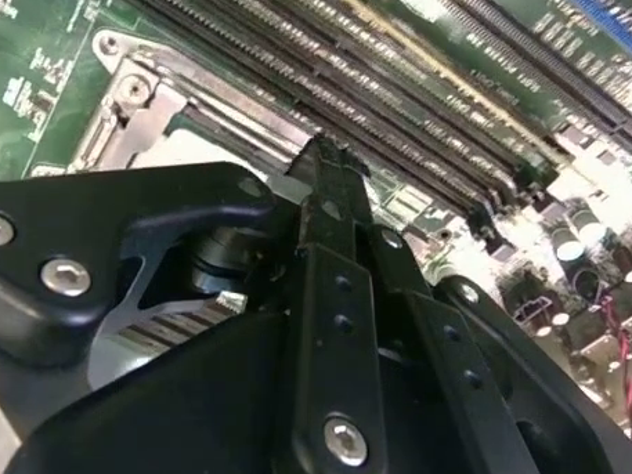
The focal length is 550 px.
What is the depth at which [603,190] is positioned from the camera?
18.3cm

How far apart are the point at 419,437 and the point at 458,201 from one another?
4.51 inches

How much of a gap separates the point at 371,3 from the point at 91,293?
113 mm

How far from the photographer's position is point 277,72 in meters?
0.16

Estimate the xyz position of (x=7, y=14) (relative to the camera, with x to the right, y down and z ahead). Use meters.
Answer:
(-0.088, -0.064, 0.148)

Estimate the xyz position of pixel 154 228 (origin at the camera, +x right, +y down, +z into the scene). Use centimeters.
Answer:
(-2.6, -0.1, 8.8)

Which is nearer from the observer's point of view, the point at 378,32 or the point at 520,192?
the point at 378,32

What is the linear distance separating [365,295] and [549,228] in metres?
0.12

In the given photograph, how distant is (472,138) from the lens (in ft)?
0.55

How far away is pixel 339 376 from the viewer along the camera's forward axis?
0.07 metres

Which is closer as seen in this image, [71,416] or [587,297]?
[71,416]

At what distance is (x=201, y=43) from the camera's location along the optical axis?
15.0cm

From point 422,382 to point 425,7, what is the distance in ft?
0.34

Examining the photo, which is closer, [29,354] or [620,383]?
[29,354]

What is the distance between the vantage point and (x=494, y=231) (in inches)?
6.93

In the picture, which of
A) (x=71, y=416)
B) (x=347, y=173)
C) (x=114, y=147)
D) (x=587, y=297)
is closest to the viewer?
(x=71, y=416)

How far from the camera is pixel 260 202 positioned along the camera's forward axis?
0.11 m

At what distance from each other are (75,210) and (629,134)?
0.495ft

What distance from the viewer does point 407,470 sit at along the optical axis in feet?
0.24

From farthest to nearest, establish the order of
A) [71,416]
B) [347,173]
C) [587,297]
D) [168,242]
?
1. [587,297]
2. [347,173]
3. [168,242]
4. [71,416]

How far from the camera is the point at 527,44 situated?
14.4 cm

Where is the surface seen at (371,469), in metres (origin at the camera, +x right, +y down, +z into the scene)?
(0.006, 0.026, 0.064)
